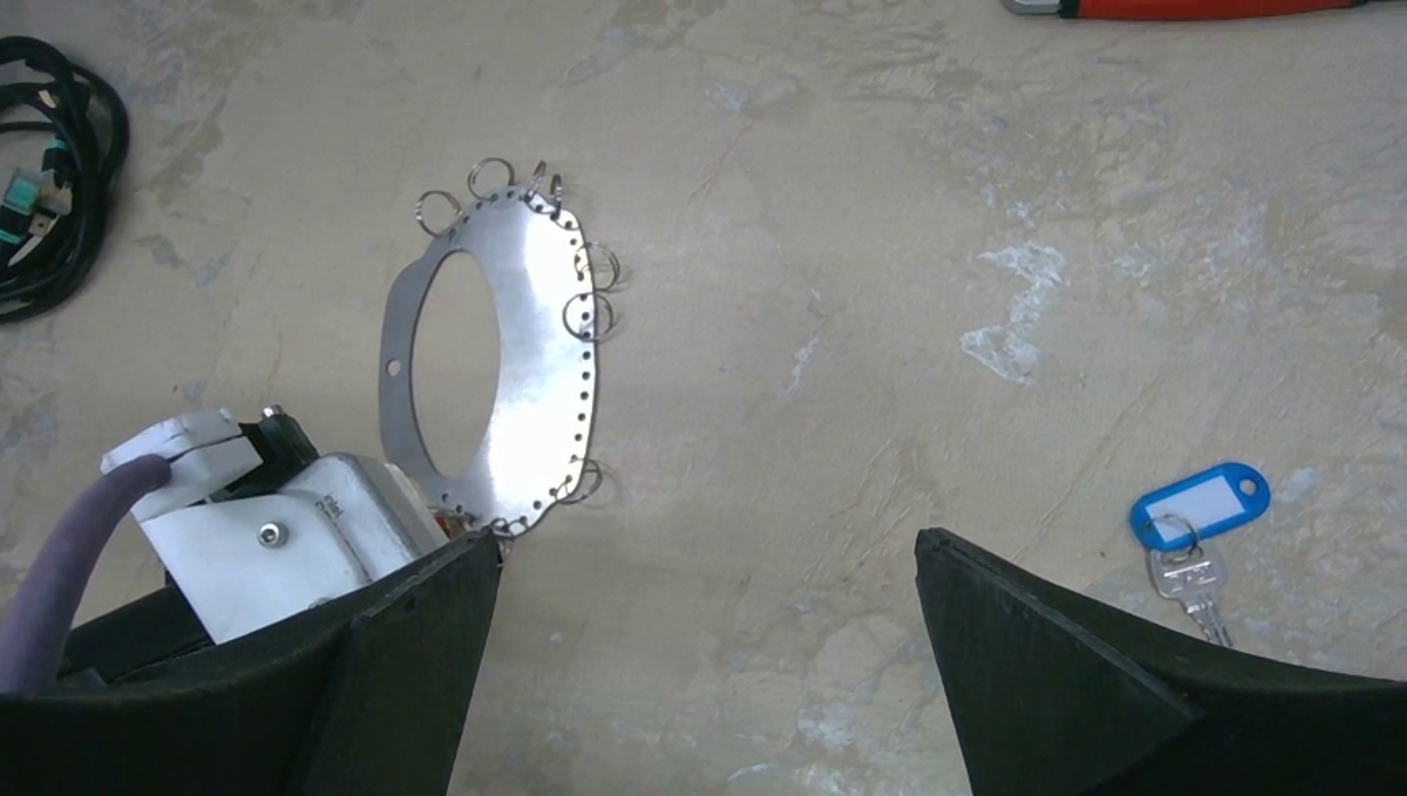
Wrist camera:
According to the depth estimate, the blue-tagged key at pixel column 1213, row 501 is 26.1 centimetres from the camera.
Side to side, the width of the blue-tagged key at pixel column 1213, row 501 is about 2.2 centimetres.
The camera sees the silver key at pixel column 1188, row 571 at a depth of 26.3 centimetres.
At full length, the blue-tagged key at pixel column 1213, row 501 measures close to 5.0 centimetres.
